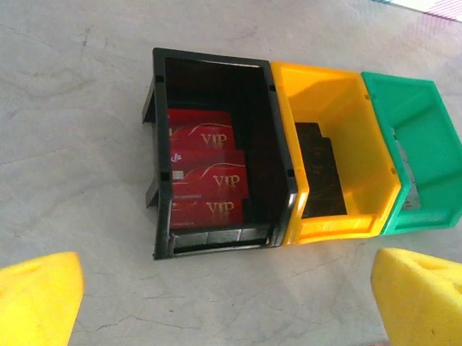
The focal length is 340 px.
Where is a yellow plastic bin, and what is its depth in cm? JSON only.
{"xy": [327, 97], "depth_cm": 41.6}
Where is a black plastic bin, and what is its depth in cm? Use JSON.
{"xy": [189, 80], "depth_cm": 34.6}
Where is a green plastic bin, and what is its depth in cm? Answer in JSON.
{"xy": [437, 175], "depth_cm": 42.2}
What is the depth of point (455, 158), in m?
0.404
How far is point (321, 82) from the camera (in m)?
0.385
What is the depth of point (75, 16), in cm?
38.7
